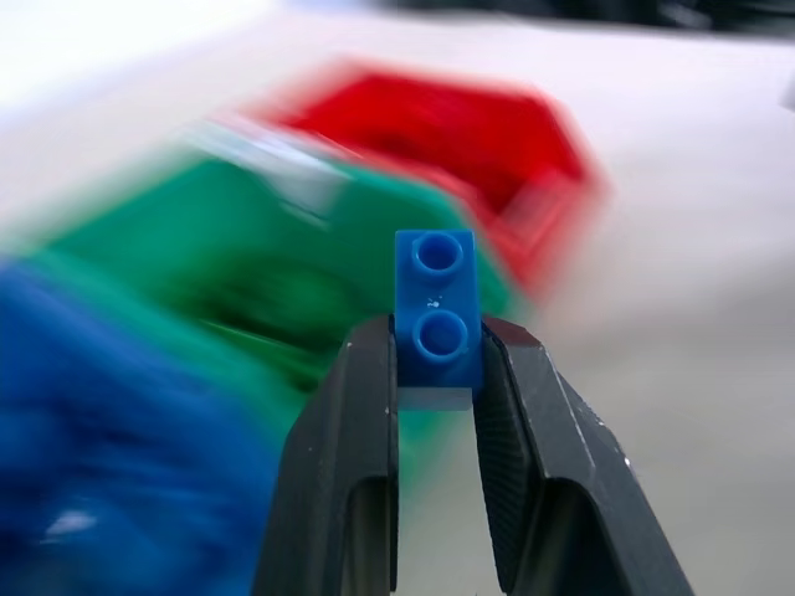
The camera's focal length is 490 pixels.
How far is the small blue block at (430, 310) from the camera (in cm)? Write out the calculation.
Physical size ~ 1.5 cm
Opposite edges: (395, 310), (480, 310)
Size in pixels = 480 - 395 = 85 px
Depth = focal length * physical size / size in pixels = 490 * 1.5 / 85 = 8.6 cm
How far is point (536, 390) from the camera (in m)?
0.068
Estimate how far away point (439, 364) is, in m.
0.083
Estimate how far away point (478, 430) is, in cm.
8.4
